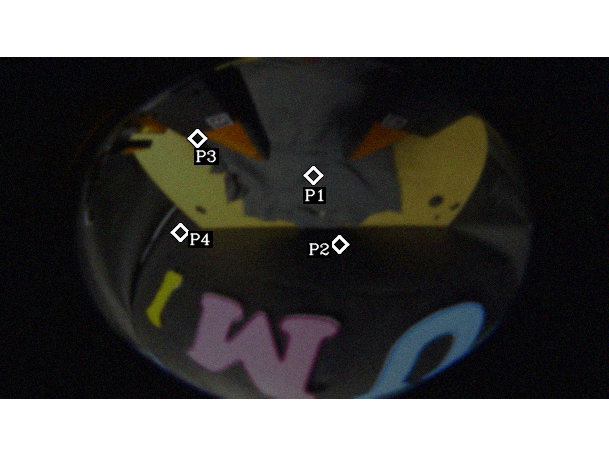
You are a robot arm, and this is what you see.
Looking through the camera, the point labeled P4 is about 630 mm away.
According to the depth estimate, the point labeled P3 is 239 mm from the camera.
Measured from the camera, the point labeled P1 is 331 mm away.
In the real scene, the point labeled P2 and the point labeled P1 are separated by 212 mm, point to point.
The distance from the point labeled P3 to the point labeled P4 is 644 mm.
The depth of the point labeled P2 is 394 mm.
